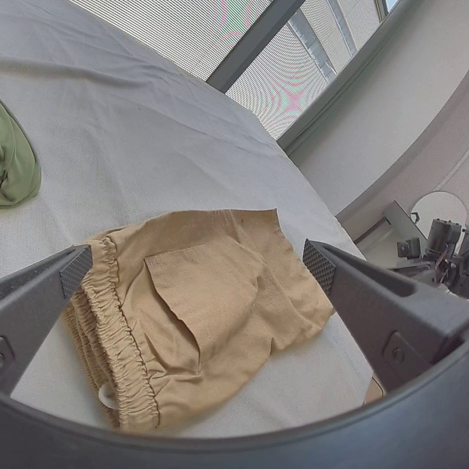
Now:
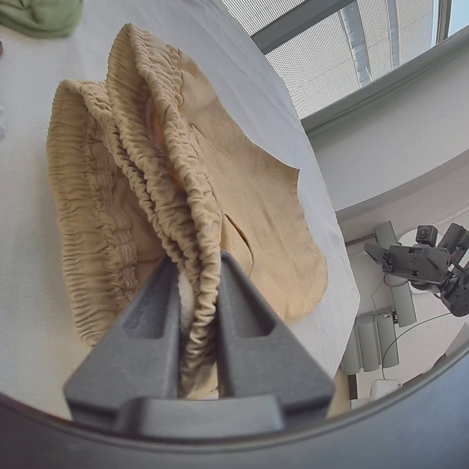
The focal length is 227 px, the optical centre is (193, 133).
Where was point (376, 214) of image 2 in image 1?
[380, 197]
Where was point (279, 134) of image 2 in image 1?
[253, 173]
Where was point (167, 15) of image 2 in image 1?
[115, 118]
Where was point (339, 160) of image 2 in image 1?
[329, 160]
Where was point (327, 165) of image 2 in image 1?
[318, 169]
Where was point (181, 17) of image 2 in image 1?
[129, 111]
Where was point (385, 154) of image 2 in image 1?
[367, 143]
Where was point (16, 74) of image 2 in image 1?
[10, 246]
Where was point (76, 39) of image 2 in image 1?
[43, 194]
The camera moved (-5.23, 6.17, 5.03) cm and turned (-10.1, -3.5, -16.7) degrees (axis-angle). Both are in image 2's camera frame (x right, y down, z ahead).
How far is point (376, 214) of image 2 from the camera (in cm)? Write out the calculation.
In image 1: (380, 197)
Lens distortion: too large to triangulate
Estimated depth ≈ 192.0 cm
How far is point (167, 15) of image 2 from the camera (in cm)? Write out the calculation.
In image 1: (115, 118)
Lens distortion: too large to triangulate
Estimated depth ≈ 35.6 cm
